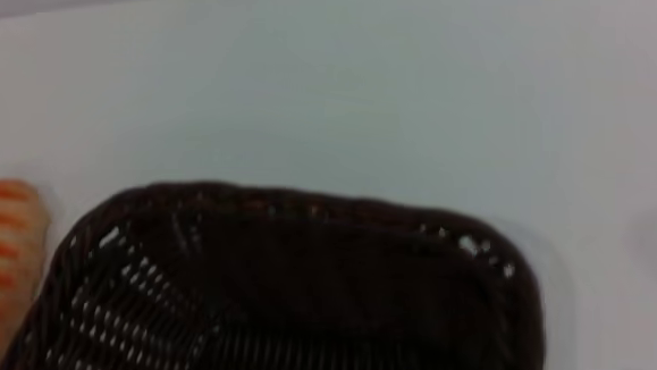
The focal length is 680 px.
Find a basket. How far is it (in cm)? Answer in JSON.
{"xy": [217, 297], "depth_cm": 33.0}
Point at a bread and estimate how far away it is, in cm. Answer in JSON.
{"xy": [5, 213], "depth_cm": 38.2}
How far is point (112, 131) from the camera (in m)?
0.433
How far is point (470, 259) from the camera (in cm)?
24.3
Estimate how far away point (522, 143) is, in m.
0.352
